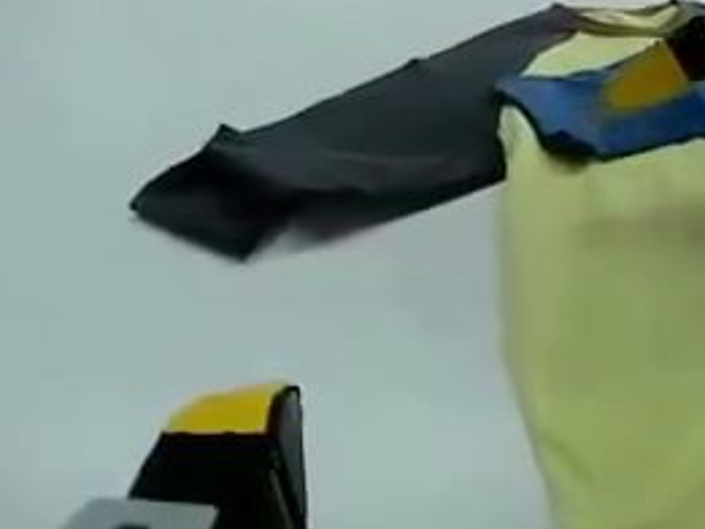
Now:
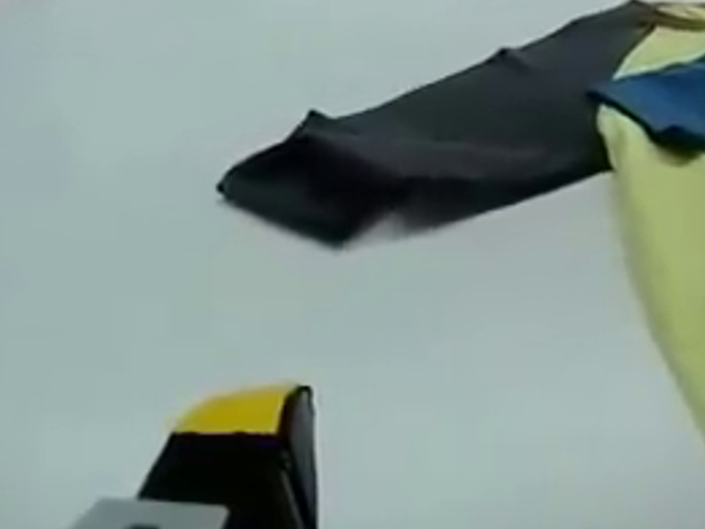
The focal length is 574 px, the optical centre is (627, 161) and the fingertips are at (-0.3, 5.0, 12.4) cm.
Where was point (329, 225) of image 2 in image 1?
[233, 239]
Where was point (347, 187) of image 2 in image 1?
[252, 200]
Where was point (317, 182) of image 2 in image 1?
[226, 195]
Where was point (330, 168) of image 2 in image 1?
[235, 182]
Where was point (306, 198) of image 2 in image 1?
[215, 212]
